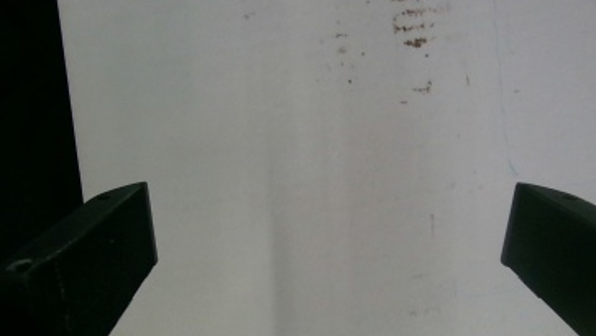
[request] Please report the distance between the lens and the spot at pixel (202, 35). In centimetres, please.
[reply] 24.0cm
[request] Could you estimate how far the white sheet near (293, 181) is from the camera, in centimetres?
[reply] 24.8cm
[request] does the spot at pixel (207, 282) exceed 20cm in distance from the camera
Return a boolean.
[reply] True
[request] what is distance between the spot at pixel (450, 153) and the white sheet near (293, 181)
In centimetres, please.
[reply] 11.6cm
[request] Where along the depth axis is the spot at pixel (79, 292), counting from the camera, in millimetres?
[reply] 66mm
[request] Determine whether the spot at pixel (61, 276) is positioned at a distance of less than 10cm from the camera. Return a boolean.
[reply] True
